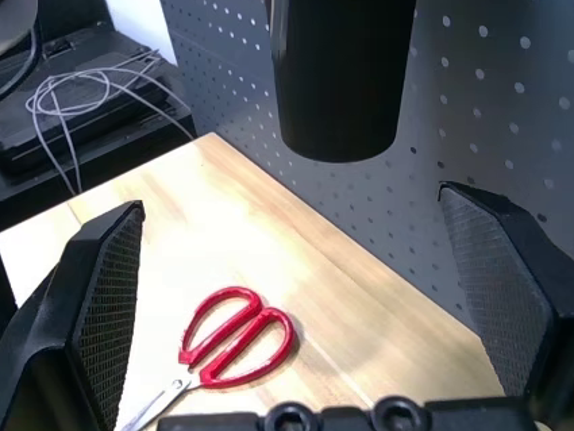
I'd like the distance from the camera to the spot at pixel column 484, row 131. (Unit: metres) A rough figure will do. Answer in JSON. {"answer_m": 0.29}
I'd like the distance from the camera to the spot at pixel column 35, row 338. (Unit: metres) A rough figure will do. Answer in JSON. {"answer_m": 0.08}
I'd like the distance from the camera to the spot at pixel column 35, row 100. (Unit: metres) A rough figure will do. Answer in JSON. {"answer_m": 0.83}
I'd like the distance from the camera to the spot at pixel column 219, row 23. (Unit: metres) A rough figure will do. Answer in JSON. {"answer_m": 0.49}
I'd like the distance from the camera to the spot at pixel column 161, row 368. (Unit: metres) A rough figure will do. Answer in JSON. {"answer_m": 0.40}
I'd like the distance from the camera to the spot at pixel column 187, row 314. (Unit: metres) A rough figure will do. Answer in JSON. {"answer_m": 0.44}
